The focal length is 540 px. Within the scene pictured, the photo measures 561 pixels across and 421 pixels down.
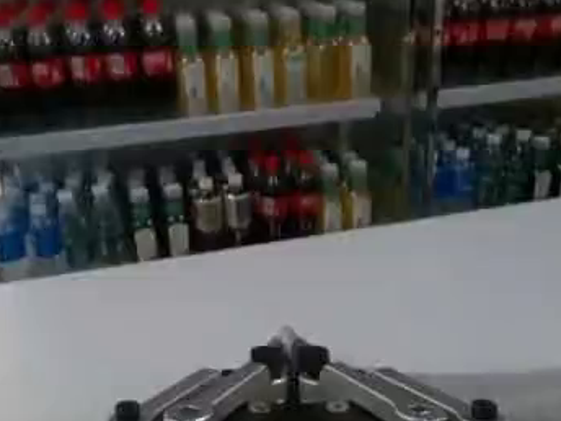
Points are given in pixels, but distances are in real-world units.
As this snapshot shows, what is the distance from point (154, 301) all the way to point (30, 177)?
1.077 metres

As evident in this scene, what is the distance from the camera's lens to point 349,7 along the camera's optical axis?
45.80 inches

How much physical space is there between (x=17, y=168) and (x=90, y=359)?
3.808 feet

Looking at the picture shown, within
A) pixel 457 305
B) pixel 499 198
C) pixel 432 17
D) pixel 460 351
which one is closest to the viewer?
pixel 460 351

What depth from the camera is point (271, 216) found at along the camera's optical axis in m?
1.239

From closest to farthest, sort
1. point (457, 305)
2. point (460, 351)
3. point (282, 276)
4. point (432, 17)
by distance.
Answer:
point (460, 351) < point (457, 305) < point (282, 276) < point (432, 17)

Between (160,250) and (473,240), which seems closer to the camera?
(473,240)

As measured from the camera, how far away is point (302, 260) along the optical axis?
1.315 feet

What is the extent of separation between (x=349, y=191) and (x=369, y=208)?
0.062m

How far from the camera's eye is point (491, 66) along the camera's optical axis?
4.216ft

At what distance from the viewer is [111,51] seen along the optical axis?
3.464 ft

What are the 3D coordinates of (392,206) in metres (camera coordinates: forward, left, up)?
(1.262, -0.257, 0.009)

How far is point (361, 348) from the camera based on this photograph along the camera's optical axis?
303mm

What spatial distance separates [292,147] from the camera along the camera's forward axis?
1.298 meters

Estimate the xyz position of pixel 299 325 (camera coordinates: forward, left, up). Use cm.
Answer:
(32.6, -1.1, -7.0)

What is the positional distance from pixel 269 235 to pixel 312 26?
0.472m

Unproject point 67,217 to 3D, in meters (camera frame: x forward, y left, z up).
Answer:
(1.116, 0.450, -0.016)

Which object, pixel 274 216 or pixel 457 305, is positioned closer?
pixel 457 305

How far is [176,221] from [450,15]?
75.9 cm

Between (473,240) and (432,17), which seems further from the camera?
(432,17)

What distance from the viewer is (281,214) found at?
1241mm

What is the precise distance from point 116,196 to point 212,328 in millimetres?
905

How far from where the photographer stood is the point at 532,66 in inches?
51.42
